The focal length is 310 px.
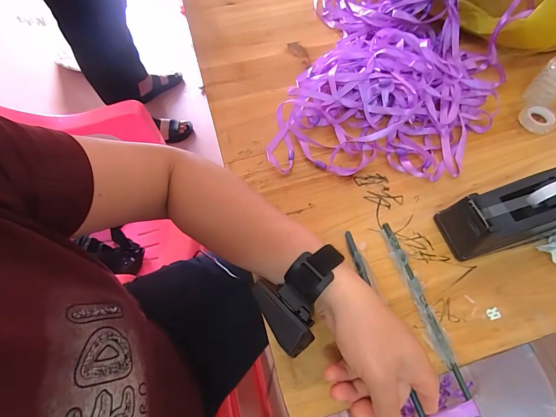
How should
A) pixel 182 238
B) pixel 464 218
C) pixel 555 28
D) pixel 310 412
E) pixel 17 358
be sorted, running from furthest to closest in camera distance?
pixel 182 238 > pixel 555 28 > pixel 464 218 > pixel 310 412 > pixel 17 358

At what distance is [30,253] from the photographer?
222 mm

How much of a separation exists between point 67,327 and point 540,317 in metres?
0.432

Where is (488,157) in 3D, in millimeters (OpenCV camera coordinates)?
(279, -68, 413)

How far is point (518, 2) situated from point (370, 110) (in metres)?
0.248

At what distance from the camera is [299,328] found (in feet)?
0.897

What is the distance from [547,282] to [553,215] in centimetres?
7.9

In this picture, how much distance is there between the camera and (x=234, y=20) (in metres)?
0.573

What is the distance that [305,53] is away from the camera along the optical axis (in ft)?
1.700

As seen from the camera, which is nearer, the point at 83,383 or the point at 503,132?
the point at 83,383

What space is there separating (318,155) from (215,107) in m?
0.178

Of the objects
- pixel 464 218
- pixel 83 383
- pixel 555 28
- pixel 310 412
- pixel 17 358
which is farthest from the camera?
pixel 555 28

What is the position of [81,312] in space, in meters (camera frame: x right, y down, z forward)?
(-0.147, 0.077, 0.240)

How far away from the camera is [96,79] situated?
1.157 metres

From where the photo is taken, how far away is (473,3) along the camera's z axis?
0.452 m

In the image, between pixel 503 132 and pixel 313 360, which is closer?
pixel 313 360

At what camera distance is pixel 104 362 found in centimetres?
23.8

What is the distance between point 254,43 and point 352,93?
0.215 m

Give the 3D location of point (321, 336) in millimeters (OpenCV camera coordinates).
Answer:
(44, 128, 322)

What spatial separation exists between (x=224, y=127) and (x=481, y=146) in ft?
1.171

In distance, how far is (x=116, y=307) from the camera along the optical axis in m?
0.271

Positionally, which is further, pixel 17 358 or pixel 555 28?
pixel 555 28

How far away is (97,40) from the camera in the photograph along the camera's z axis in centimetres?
100.1
